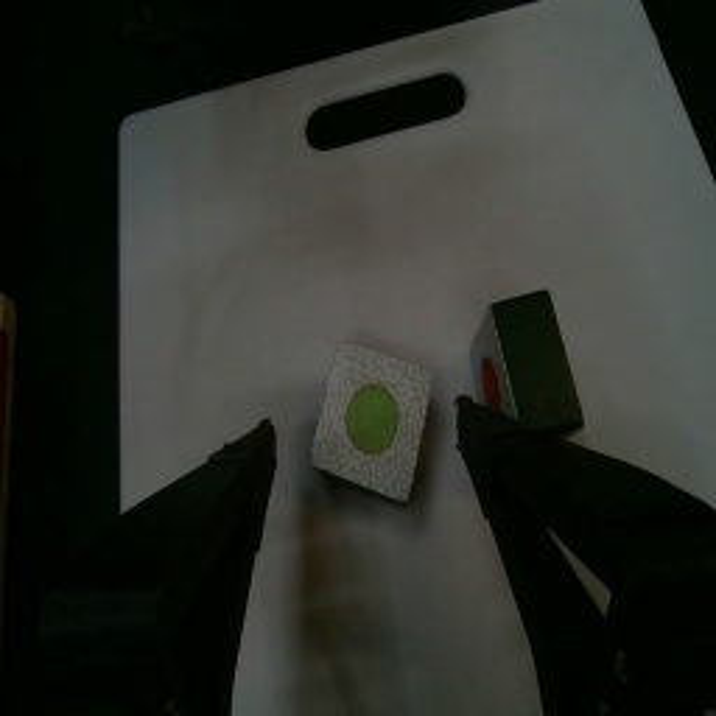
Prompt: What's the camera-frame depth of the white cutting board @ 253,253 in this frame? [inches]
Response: 7 inches

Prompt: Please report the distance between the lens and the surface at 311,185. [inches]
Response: 7 inches

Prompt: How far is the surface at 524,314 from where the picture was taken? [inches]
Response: 5 inches

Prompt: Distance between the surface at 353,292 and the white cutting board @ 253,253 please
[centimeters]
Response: 4 centimeters

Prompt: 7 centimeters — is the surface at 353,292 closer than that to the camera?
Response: nope

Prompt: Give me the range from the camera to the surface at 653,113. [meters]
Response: 0.18 meters

